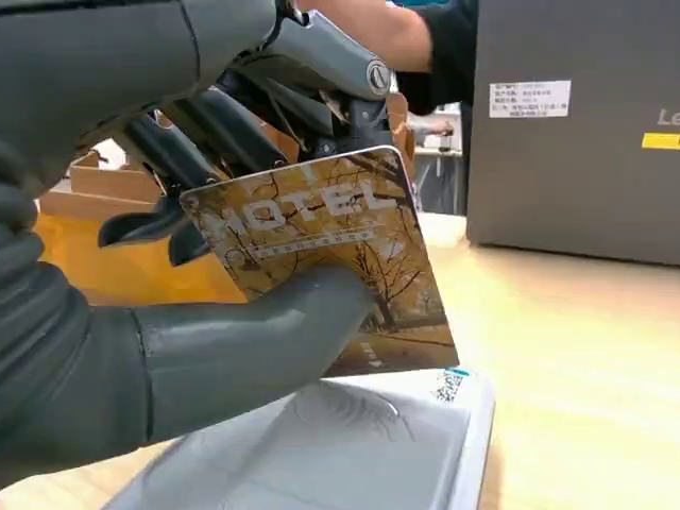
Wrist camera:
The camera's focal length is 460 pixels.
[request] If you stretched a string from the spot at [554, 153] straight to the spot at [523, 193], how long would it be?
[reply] 0.045 meters
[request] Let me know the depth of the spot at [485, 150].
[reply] 0.410 meters
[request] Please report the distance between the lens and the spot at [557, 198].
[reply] 0.402 meters
